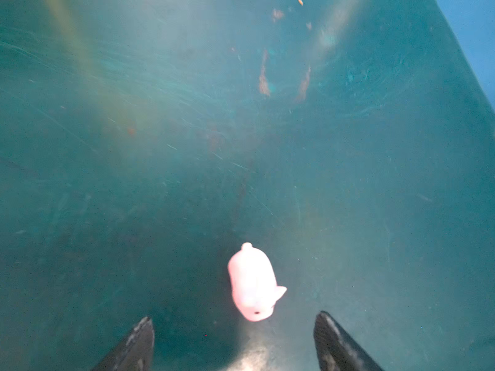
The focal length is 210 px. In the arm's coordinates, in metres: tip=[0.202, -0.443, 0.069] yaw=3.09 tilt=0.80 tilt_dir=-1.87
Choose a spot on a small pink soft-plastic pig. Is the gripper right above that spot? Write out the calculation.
Small pink soft-plastic pig: at (258, 291)
Spot straight below the gripper: (213, 301)
Offset right in the image ≈ 0.027 m
Offset up in the image ≈ 0.007 m
Image right, in the arm's axes = (cos(yaw), sin(yaw)) = (cos(3.09), sin(3.09)) = (-0.999, 0.052)
Image up, in the arm's axes = (-sin(yaw), cos(yaw)) = (-0.052, -0.999)
Move = offset right × image right + offset up × image up = 0.027 × (-0.999, 0.052) + 0.007 × (-0.052, -0.999) = (-0.027, -0.006) m
Goal = tip + move = (0.202, -0.443) + (-0.027, -0.006) = (0.175, -0.449) m
Distance to move = √((-0.027)² + (-0.006)²) = 0.028 m
Lined up (within 0.02 m)? 0.028 ≥ 0.02, so no
